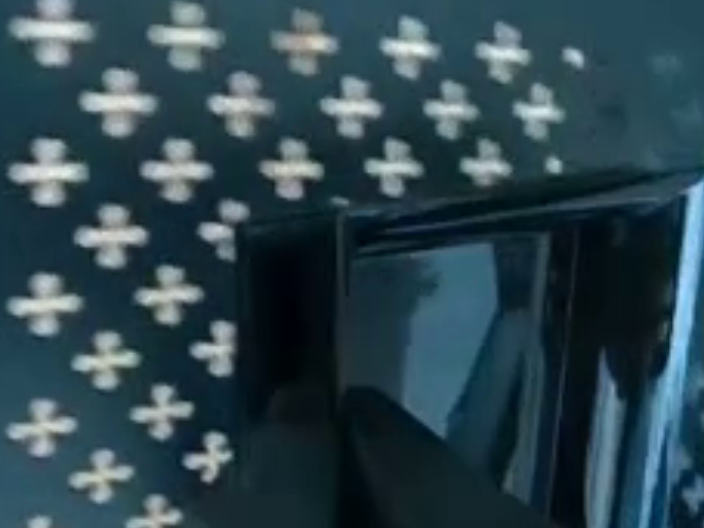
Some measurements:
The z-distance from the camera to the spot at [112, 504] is 0.129m.
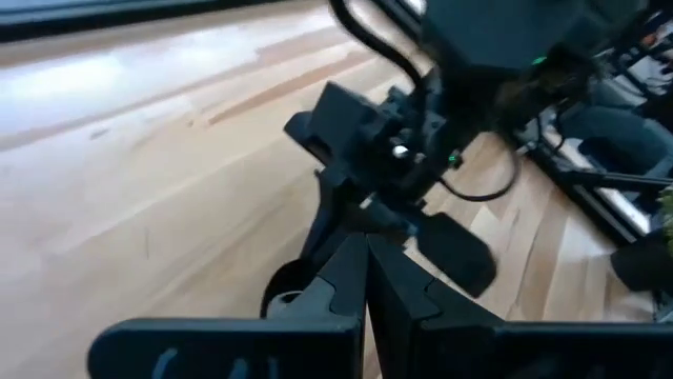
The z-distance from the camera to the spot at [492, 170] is 0.525m.
